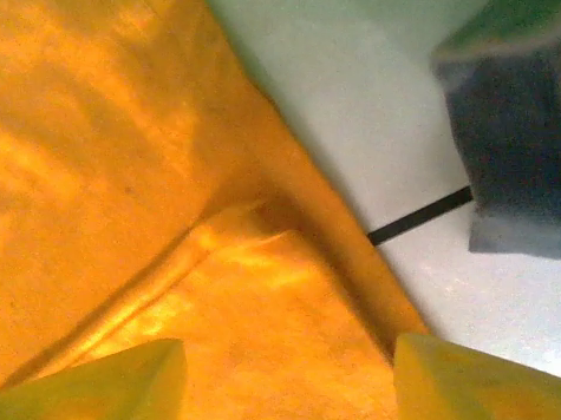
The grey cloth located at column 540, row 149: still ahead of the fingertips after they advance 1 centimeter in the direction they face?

yes

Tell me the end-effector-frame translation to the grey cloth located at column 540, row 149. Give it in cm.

You'd move 5.6 centimeters right, 3.4 centimeters up and 2.8 centimeters forward.

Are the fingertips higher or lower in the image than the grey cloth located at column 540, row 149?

In the image, the fingertips appear lower than the grey cloth located at column 540, row 149.

